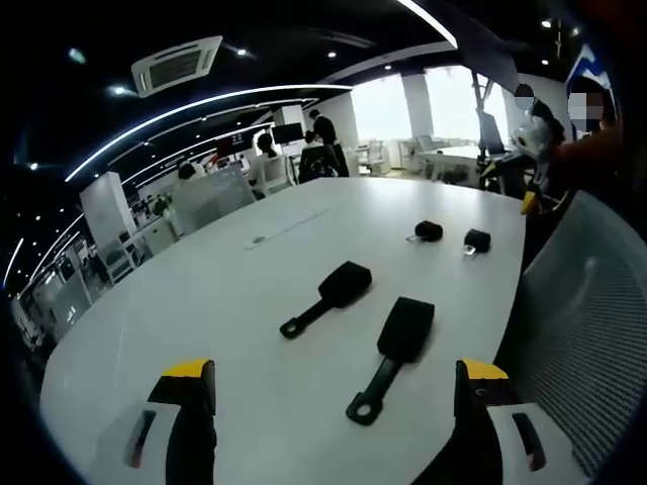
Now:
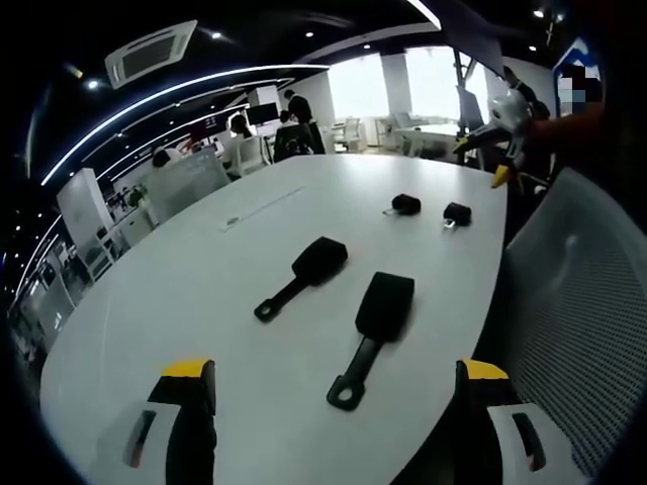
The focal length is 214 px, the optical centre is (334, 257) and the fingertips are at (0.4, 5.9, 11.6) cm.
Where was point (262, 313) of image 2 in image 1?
[287, 331]
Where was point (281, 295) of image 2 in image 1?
[307, 315]
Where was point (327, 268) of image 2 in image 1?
[351, 291]
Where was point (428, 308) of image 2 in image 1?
[445, 331]
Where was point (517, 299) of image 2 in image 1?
[533, 323]
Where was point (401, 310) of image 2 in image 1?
[421, 334]
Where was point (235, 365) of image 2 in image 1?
[256, 378]
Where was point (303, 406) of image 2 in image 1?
[321, 421]
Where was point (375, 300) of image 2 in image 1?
[397, 324]
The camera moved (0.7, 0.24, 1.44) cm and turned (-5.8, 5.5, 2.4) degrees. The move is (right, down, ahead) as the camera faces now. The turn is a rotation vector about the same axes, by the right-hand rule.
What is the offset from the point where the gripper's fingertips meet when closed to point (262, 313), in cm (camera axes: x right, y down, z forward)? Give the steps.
In image 1: (287, 331)
Lens distortion: small
Without the rotation = (287, 331) rotated by (5.8, -5.5, -2.4) degrees = (269, 311)
Disparity in x = 269 - 262 = 7 px, too small to triangulate
Depth ≈ 26.1 cm
Right of the camera ≈ -9.4 cm
Down from the camera ≈ 7.3 cm
Offset = (right, down, depth) - fingertips = (-9.4, 7.3, 26.1) - (0.4, 5.9, 11.6) = (-9.8, 1.4, 14.5) cm
Between the fingers? no
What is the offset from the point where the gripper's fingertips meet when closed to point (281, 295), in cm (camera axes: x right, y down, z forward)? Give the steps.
In image 1: (307, 315)
Lens distortion: small
Without the rotation = (307, 315) rotated by (5.8, -5.5, -2.4) degrees = (289, 295)
Disparity in x = 289 - 281 = 8 px, too small to triangulate
Depth ≈ 28.0 cm
Right of the camera ≈ -7.2 cm
Down from the camera ≈ 5.1 cm
Offset = (right, down, depth) - fingertips = (-7.2, 5.1, 28.0) - (0.4, 5.9, 11.6) = (-7.6, -0.8, 16.4) cm
Between the fingers? no
